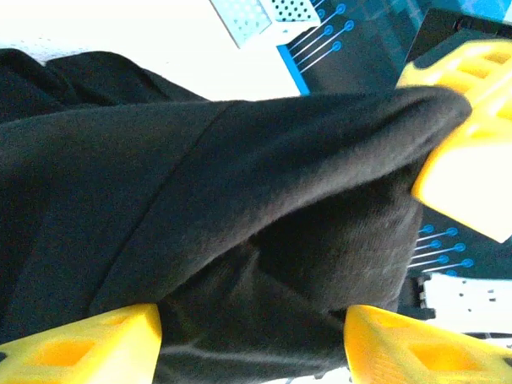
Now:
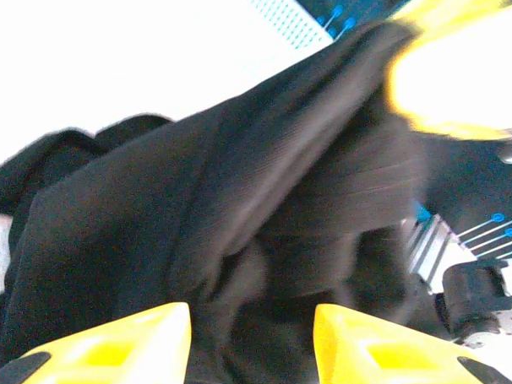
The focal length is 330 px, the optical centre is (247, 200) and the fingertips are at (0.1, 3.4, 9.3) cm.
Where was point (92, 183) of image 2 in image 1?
[18, 141]
